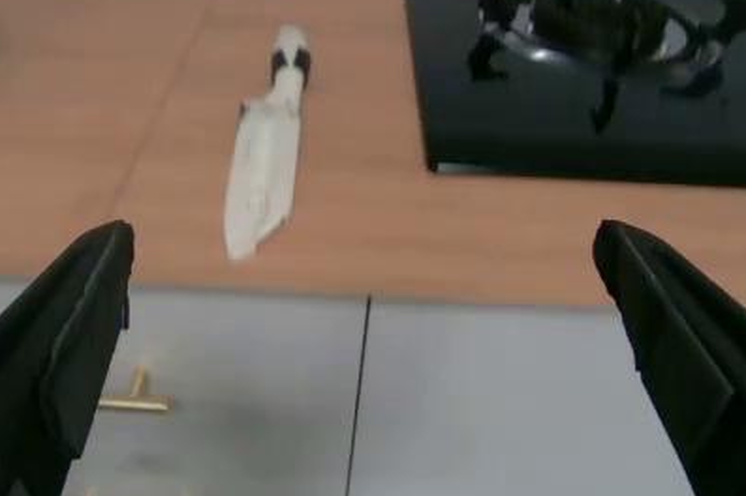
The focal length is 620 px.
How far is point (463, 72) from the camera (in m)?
0.434
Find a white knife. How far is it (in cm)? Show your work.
Location: (264, 149)
Edges: (237, 140), (297, 147)
Apparent span = √((297 - 237)² + (147 - 140)²) = 60 px
True span ≈ 3.5 cm
Depth = focal length × true span / apparent span = 620 × 3.5 / 60 = 36.2 cm
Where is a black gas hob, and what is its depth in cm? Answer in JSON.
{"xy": [714, 119], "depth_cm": 41.7}
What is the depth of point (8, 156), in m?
0.370
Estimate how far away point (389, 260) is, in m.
0.330
